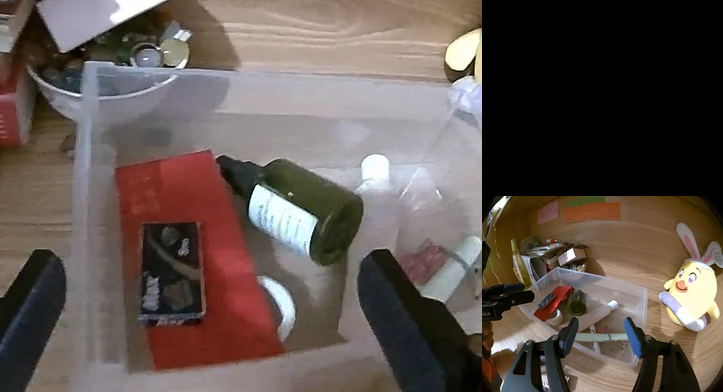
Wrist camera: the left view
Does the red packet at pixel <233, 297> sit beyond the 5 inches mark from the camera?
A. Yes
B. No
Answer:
A
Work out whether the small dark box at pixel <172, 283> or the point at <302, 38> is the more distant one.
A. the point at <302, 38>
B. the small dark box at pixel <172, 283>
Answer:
A
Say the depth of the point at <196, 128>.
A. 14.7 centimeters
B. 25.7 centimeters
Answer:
B
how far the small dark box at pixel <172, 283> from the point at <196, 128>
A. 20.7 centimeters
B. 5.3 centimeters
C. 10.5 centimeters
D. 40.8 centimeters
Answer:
C
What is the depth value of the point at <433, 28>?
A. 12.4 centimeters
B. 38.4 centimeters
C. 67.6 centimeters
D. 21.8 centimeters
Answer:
B
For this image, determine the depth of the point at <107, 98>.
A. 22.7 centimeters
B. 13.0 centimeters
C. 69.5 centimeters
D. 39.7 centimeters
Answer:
A
